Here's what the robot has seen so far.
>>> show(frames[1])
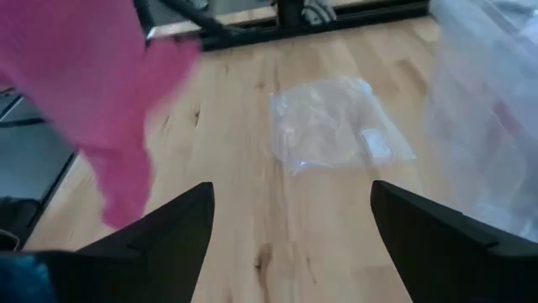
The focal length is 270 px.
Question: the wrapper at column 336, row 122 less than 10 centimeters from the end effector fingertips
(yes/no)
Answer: no

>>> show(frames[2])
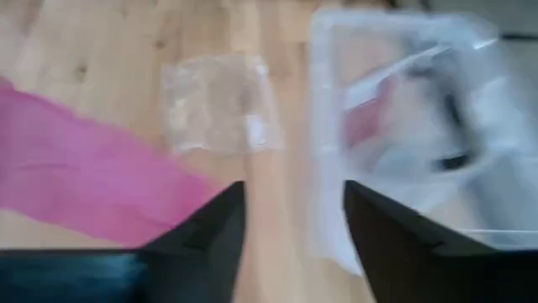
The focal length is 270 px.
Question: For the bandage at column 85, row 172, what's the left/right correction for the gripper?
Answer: left by 23.0 centimeters

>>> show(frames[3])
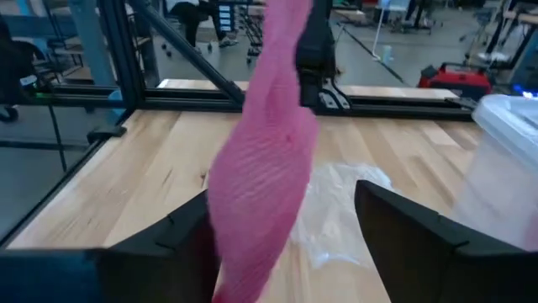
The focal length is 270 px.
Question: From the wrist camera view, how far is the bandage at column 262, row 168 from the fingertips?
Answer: 4.6 centimeters

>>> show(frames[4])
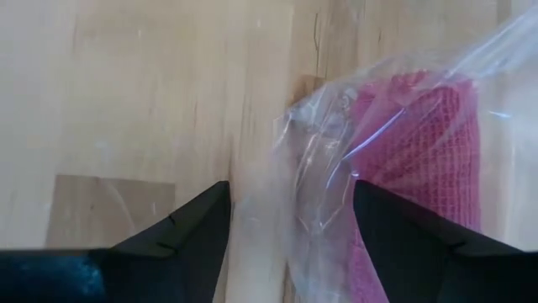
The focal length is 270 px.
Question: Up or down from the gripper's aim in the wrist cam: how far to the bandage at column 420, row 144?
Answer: up by 1.9 centimeters

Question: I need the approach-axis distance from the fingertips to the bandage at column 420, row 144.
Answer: 0.8 centimeters

